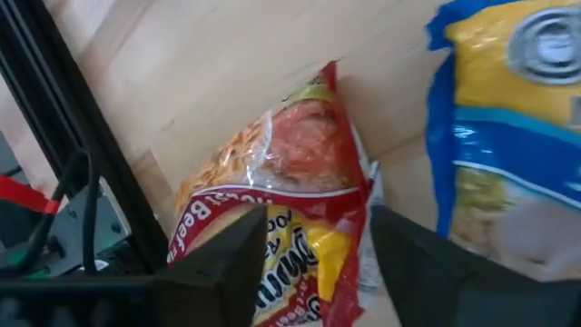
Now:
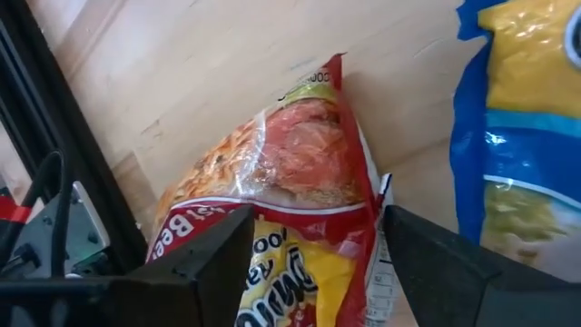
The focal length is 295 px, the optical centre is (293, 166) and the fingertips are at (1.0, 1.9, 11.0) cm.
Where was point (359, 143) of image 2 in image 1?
[352, 137]
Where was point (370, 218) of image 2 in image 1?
[362, 200]
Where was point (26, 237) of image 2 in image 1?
[54, 230]
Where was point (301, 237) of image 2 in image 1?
[304, 217]
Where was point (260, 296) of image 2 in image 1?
[270, 268]
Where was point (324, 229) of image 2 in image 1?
[324, 210]
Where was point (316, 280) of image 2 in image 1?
[317, 254]
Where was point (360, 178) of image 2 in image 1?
[353, 166]
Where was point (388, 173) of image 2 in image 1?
[376, 160]
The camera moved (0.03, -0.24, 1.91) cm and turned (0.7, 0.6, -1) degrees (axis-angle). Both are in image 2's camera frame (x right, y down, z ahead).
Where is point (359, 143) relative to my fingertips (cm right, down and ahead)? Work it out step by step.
Match in image 1: (352, 137)
Lens distortion: small
With the camera's turn undone = (352, 137) rotated by (-0.7, -0.6, 1) degrees = (349, 142)
Parallax in x = 349 - 359 = -10 px
Pixels from centre = 349 - 293 = 56 px
Depth = (focal length * move right - pixels from centre * move ahead) / parallax = (295 * 0.03 - 56 * 1.91) / (-10) = (8.85 - 106.96) / (-10) = -98.11 / (-10) = 9.8 cm
Right of the camera = (x - centre x) * depth / focal length = (359 - 293) * 9.8 / 295 = 2.2 cm
Down from the camera = (y - centre y) * depth / focal length = (143 - 166) * 9.8 / 295 = -0.8 cm
From the fingertips = (right, down, depth) - fingertips = (2.2, -0.8, 9.8) - (1.0, 1.9, 11.0) = (1.2, -2.7, -1.2) cm
If I closed now, would that point be between the fingertips? no
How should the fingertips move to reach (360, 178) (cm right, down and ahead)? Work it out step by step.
Match in image 1: (353, 166)
Lens distortion: small
With the camera's turn undone = (353, 166) rotated by (-0.7, -0.6, 1) degrees = (350, 171)
Parallax in x = 350 - 360 = -10 px
Pixels from centre = 350 - 293 = 57 px
Depth = (focal length * move right - pixels from centre * move ahead) / parallax = (295 * 0.03 - 57 * 1.91) / (-10) = (8.85 - 108.87) / (-10) = -100.02 / (-10) = 10.0 cm
Right of the camera = (x - centre x) * depth / focal length = (360 - 293) * 10.0 / 295 = 2.3 cm
Down from the camera = (y - centre y) * depth / focal length = (178 - 166) * 10.0 / 295 = 0.4 cm
From the fingertips = (right, down, depth) - fingertips = (2.3, 0.4, 10.0) - (1.0, 1.9, 11.0) = (1.3, -1.5, -1.0) cm
If I closed now, would that point be between the fingertips? maybe
